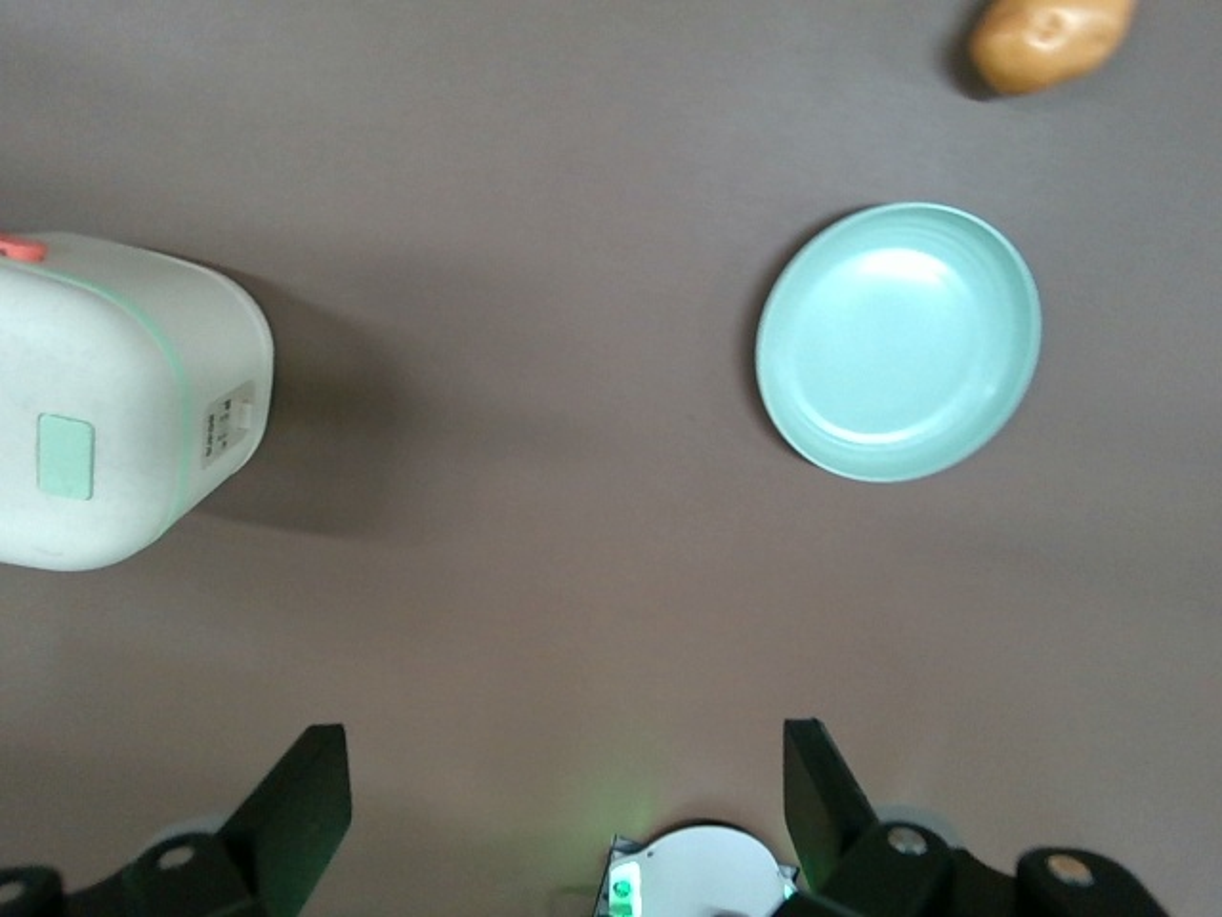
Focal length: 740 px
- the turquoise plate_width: 0.200 meters.
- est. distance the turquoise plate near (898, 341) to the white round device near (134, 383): 0.477 meters.
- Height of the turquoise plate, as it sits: 0.020 meters.
